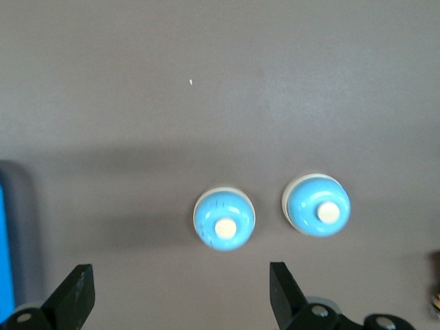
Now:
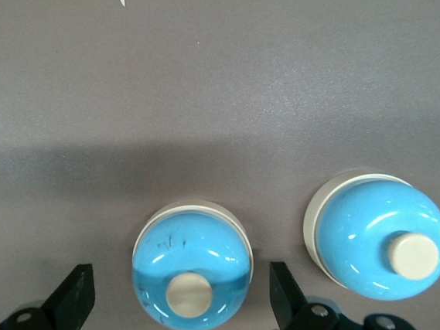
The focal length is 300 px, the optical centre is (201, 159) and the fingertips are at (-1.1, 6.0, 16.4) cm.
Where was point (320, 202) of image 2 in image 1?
[290, 189]
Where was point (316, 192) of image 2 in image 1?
[289, 184]
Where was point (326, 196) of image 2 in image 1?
[293, 186]
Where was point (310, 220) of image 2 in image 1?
[285, 199]
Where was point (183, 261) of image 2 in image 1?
[223, 214]
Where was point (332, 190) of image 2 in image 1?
[296, 182]
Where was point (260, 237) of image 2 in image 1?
[259, 206]
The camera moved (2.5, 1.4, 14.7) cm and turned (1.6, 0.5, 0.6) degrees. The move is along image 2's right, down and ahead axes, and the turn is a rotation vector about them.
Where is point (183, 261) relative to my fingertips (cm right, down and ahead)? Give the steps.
Match in image 1: (223, 214)
Lens distortion: small
Corrected for the turn = (223, 214) rotated by (-1.6, -0.5, -0.6) degrees = (221, 222)
Parallax in y = 222 − 261 = -39 px
Pixels from centre = 222 − 159 = 63 px
Depth = (focal length × move down − pixels from centre × move ahead) ÷ parallax = (300 × 1.4 − 63 × 14.7) ÷ (-39) = (420 − 926.1) ÷ (-39) = -506.1 ÷ (-39) = 13.0 cm
Right of the camera = (x − centre x) × depth ÷ focal length = (183 − 201) × 13.0 ÷ 300 = -0.8 cm
Down from the camera = (y − centre y) × depth ÷ focal length = (261 − 159) × 13.0 ÷ 300 = 4.4 cm
From the fingertips = (right, down, depth) − fingertips = (-0.8, 4.4, 13.0) − (-1.1, 6.0, 16.4) = (0.3, -1.6, -3.4) cm
Would the fingertips close on that exact spot? no
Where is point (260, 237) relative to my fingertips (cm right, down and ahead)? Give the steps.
Match in image 1: (259, 206)
Lens distortion: small
Corrected for the turn = (259, 206) rotated by (-1.6, -0.5, -0.6) degrees = (257, 214)
Parallax in y = 214 − 237 = -23 px
Pixels from centre = 214 − 159 = 55 px
Depth = (focal length × move down − pixels from centre × move ahead) ÷ parallax = (300 × 1.4 − 55 × 14.7) ÷ (-23) = (420 − 808.5) ÷ (-23) = -388.5 ÷ (-23) = 16.9 cm
Right of the camera = (x − centre x) × depth ÷ focal length = (260 − 201) × 16.9 ÷ 300 = 3.3 cm
Down from the camera = (y − centre y) × depth ÷ focal length = (237 − 159) × 16.9 ÷ 300 = 4.4 cm
From the fingertips = (right, down, depth) − fingertips = (3.3, 4.4, 16.9) − (-1.1, 6.0, 16.4) = (4.4, -1.6, 0.5) cm
Would the fingertips close on that exact spot? maybe
